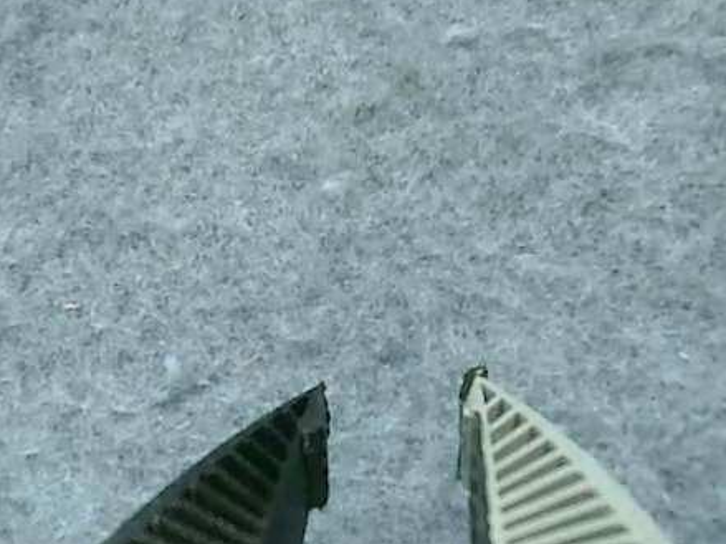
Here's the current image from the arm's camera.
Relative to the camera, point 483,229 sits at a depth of 144 mm.
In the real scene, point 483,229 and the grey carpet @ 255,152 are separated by 50 mm, point to point.
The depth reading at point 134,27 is 164 mm.
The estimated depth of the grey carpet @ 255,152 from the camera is 155 mm.
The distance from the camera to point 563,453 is 96 mm.
